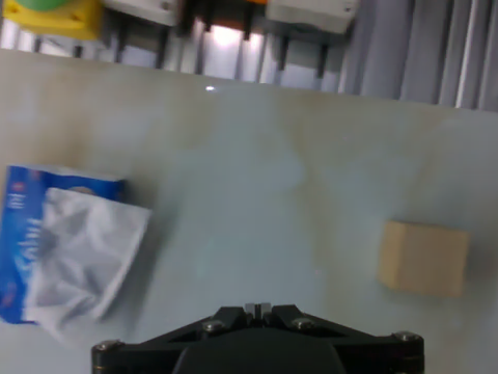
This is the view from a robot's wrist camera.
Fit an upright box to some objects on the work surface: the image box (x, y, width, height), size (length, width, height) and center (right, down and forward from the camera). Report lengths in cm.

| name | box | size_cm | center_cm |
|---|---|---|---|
| wooden block | [378, 221, 91, 76] | [6.4, 5.9, 6.1] | [15.8, 6.4, 43.7] |

